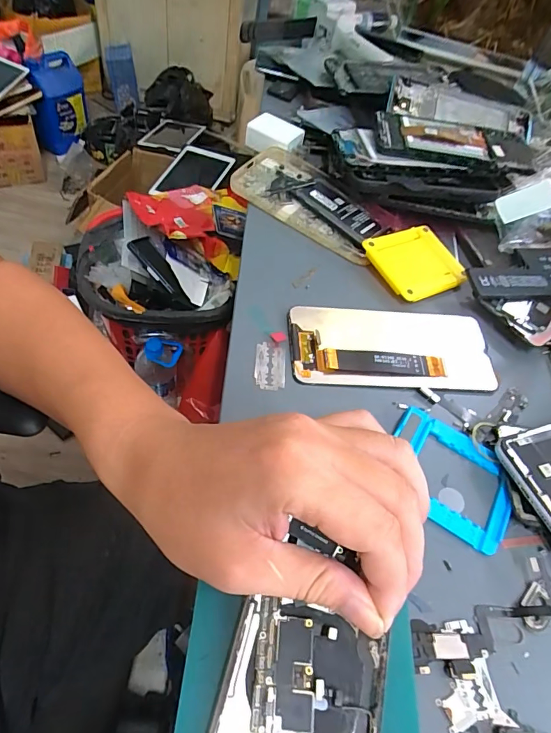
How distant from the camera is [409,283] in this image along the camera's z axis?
0.366 meters

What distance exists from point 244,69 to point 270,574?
1.730 m

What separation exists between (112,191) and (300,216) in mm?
1227

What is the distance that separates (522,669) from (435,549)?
0.227 feet

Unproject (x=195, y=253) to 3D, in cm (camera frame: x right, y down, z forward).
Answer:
(-17.1, -23.6, 90.4)

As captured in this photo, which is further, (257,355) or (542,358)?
(542,358)

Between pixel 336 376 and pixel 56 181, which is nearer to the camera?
pixel 336 376

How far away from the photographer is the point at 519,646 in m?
0.219

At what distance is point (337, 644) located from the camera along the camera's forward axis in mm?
188

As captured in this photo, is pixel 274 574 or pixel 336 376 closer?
pixel 274 574

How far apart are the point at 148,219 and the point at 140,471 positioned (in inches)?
32.87

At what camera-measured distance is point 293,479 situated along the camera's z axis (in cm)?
16.4

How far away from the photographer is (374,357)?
1.040ft

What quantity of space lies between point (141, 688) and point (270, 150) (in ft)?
2.888

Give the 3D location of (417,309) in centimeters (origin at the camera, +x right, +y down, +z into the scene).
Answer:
(11.7, -4.5, 35.7)

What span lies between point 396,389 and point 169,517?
0.194 metres

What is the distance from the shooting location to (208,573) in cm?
17.5

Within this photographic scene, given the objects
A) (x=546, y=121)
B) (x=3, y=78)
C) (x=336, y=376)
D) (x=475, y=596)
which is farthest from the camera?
(x=3, y=78)

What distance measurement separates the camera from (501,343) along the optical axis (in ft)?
1.182

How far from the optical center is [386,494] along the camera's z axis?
0.587 feet

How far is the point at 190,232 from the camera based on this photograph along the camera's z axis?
87.8 cm

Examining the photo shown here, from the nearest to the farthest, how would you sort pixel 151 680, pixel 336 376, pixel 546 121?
pixel 336 376 → pixel 546 121 → pixel 151 680

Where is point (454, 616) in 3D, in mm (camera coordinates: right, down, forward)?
(97, 137, 222)
